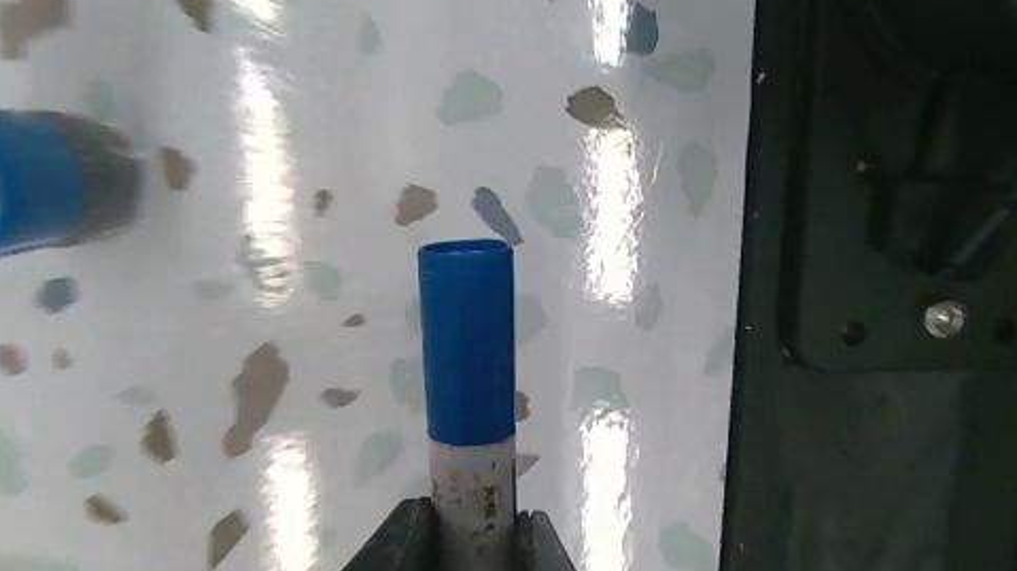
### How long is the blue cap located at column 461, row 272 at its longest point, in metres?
0.031 m.

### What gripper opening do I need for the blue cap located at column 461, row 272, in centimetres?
1.4 cm.

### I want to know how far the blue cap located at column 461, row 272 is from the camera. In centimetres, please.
12.3 cm.

